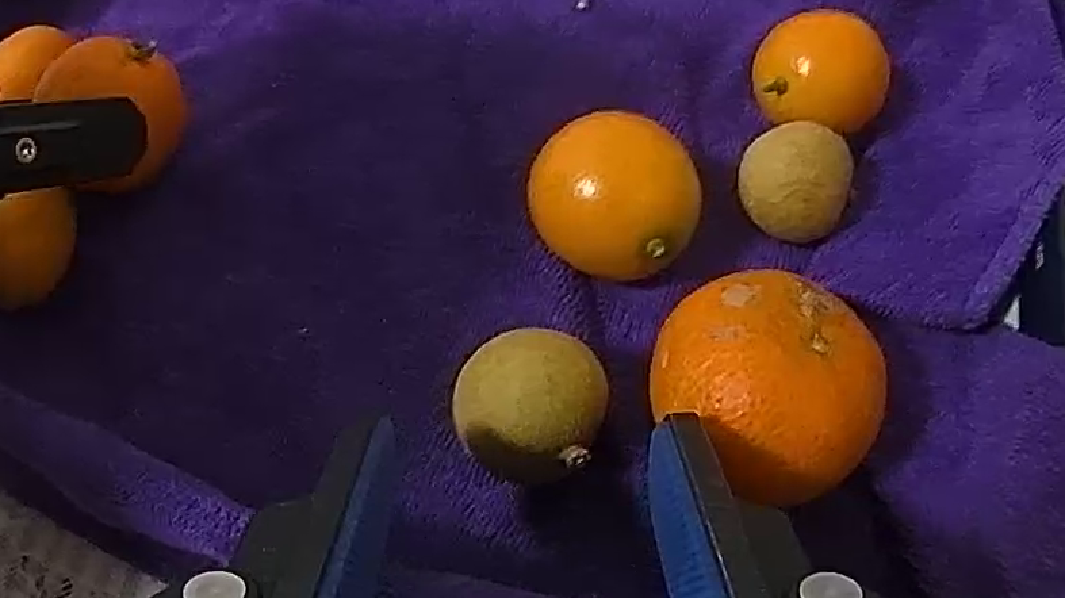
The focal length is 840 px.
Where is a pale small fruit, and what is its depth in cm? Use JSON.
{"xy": [793, 183], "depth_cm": 16.2}
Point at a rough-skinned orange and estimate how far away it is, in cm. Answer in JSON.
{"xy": [770, 386], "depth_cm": 12.5}
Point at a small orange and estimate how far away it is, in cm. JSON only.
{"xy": [820, 71], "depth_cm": 17.0}
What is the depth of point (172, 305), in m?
0.18
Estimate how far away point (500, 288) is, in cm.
17.4
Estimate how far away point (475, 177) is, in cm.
19.3
